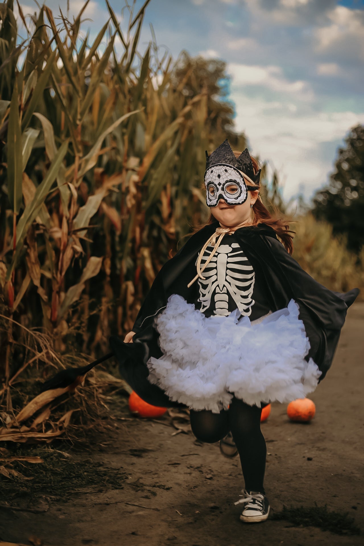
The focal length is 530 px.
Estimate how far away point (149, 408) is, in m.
3.486
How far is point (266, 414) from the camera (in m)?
3.457
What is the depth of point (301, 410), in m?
3.537
